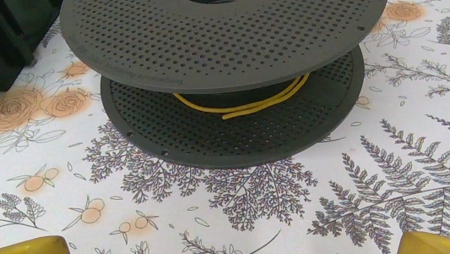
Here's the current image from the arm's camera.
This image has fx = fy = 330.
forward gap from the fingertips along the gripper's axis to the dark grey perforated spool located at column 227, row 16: 121 mm.
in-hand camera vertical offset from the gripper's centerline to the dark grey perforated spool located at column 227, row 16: 49 mm up.
